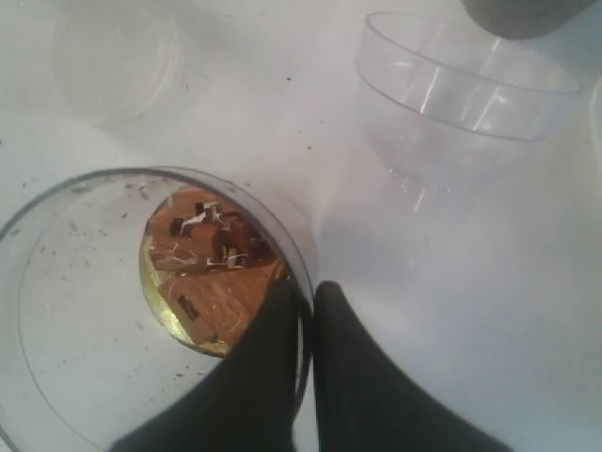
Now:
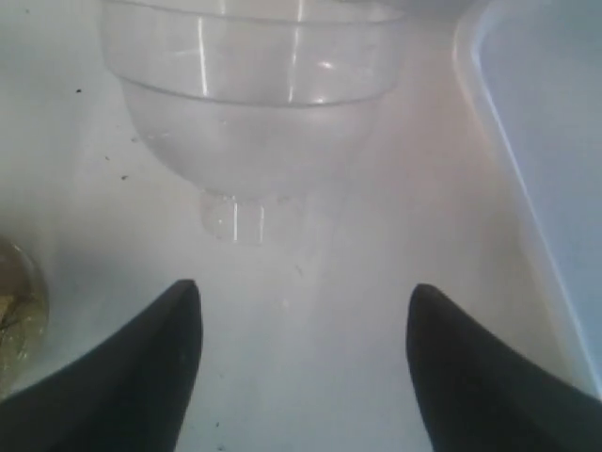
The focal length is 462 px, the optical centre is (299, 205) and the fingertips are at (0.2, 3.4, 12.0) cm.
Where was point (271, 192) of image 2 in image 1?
[439, 183]
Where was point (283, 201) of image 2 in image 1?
[442, 188]
